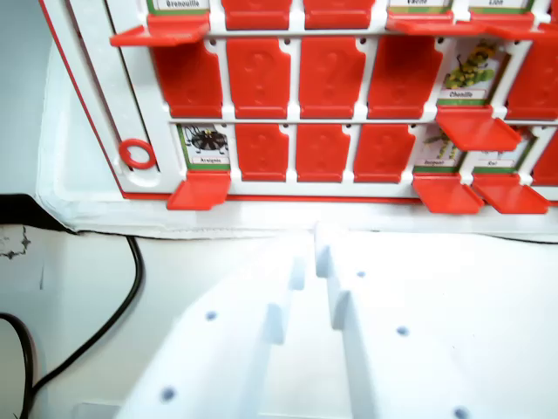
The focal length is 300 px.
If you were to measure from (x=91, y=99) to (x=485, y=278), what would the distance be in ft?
0.809

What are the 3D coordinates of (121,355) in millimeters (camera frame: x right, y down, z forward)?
(-102, 102, 196)

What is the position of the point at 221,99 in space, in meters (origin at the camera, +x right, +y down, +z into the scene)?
(-0.028, -0.047, 0.144)

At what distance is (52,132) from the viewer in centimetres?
20.4

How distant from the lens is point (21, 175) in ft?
0.613

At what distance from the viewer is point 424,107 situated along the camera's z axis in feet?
0.467

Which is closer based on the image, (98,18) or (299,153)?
(98,18)

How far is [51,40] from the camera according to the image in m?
0.213

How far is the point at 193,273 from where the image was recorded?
20.0 cm

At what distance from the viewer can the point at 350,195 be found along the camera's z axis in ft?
0.582

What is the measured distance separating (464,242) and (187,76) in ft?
0.625

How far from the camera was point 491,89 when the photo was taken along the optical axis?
139mm

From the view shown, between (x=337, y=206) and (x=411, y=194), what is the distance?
1.68 inches

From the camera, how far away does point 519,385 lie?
186mm

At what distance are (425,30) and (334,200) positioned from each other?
0.097 meters

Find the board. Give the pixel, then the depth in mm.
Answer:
[96,130], 156 mm

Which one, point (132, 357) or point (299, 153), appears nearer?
point (299, 153)
